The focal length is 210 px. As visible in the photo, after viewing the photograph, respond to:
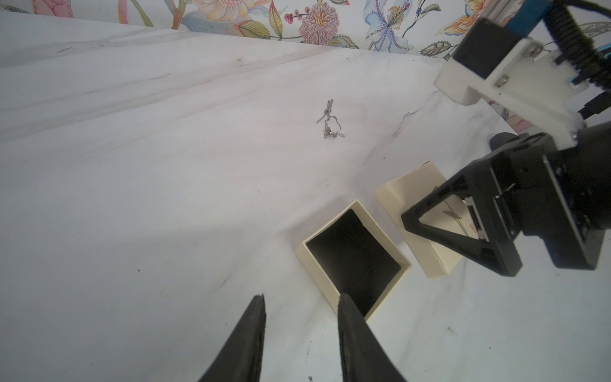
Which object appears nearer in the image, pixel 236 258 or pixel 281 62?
pixel 236 258

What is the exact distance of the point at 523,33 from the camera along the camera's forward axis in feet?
0.418

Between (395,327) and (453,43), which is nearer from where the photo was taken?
(395,327)

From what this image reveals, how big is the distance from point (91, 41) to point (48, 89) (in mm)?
109

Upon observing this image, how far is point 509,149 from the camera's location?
0.414ft

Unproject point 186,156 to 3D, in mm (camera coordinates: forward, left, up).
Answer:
(257, 139, 34)

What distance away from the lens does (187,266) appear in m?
0.198

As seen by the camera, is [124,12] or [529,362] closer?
[529,362]

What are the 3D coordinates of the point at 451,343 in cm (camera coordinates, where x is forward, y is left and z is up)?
(21.9, -15.3, -15.0)

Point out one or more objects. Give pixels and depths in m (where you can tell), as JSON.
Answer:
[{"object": "necklace", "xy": [328, 122]}, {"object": "marble table", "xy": [165, 165], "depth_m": 0.245}, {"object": "open box", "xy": [354, 258], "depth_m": 0.223}]

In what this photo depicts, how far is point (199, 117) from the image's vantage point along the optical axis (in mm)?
293

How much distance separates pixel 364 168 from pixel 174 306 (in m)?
0.269

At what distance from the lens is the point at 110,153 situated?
23.6 centimetres

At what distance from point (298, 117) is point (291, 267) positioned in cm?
21.8

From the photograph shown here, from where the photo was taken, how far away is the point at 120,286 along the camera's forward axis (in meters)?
0.179

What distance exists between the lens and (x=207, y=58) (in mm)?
364

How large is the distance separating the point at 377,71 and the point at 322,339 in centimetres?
49.7

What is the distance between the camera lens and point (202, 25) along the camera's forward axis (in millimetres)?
406
